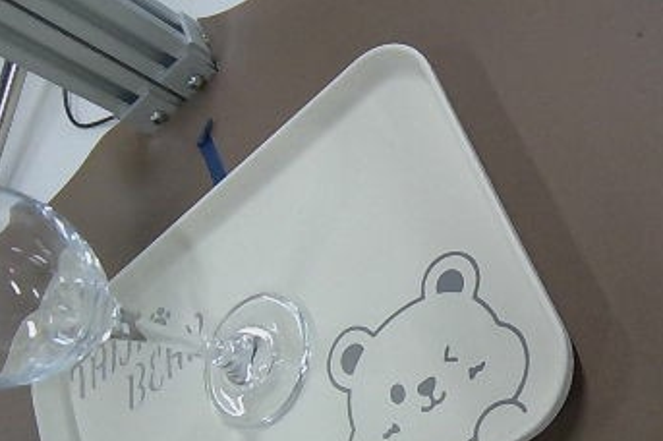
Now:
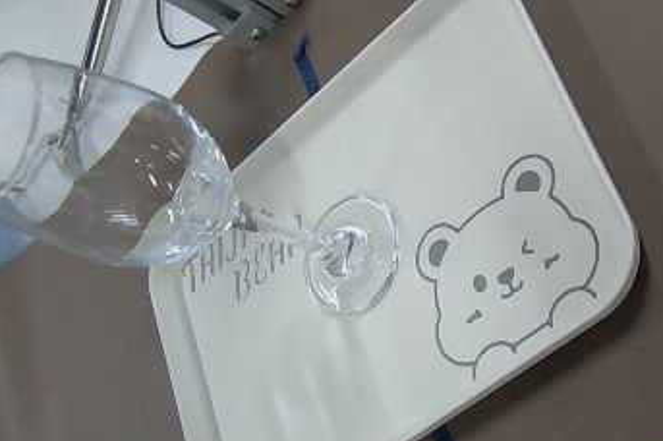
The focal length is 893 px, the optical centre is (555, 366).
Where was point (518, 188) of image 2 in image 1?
[440, 288]
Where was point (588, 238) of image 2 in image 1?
[516, 345]
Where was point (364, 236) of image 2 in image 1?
[269, 340]
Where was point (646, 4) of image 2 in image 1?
[576, 92]
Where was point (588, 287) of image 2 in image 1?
[517, 400]
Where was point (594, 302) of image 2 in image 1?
[524, 418]
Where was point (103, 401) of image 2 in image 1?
out of view
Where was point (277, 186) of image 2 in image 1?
[176, 283]
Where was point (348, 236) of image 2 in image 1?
[252, 340]
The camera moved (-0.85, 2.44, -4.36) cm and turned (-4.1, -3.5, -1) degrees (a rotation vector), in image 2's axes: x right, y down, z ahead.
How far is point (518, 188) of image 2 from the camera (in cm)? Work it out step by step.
In image 1: (440, 288)
Lens distortion: small
With the camera's turn undone = (440, 288) rotated by (4.1, 3.5, 1) degrees = (496, 222)
Shift in y = 222 − 188 = 34 px
Pixels from centre = 222 − 366 = -144 px
Depth = (focal length × move down − pixels from centre × move ahead) / shift = (893 × 2.44 − (-144) × (-4.36)) / 34 = (2178.92 − 627.84) / 34 = 1551.08 / 34 = 45.6 cm
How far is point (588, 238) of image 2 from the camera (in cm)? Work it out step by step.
In image 1: (516, 345)
Lens distortion: small
With the camera's turn undone = (516, 345) rotated by (4.1, 3.5, 1) degrees = (571, 281)
Shift in y = 281 − 238 = 43 px
Pixels from centre = 281 − 366 = -85 px
Depth = (focal length × move down − pixels from centre × move ahead) / shift = (893 × 2.44 − (-85) × (-4.36)) / 43 = (2178.92 − 370.6) / 43 = 1808.32 / 43 = 42.1 cm
